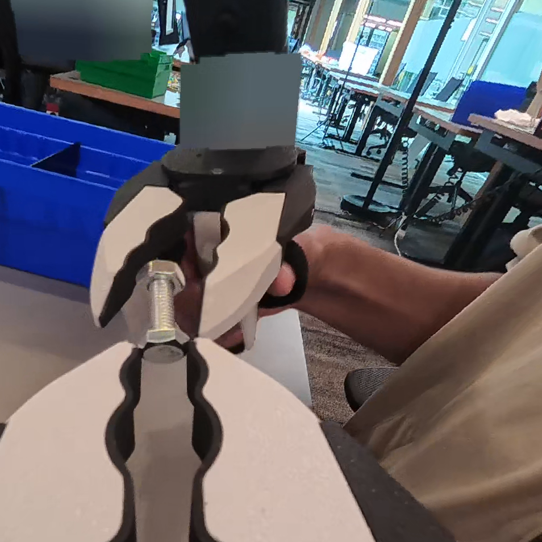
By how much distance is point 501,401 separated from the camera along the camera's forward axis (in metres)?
0.293

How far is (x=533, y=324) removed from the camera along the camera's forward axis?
0.339 metres

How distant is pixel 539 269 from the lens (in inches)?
13.73

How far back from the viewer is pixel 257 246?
20.0 centimetres

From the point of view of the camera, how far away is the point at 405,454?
1.153 feet

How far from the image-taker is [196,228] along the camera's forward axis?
26.0 cm

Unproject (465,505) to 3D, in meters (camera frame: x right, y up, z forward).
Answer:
(0.108, -0.134, 0.265)

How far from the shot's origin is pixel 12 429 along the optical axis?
0.078 m

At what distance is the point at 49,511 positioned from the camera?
6.2 centimetres

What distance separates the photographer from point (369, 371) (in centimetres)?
52.7
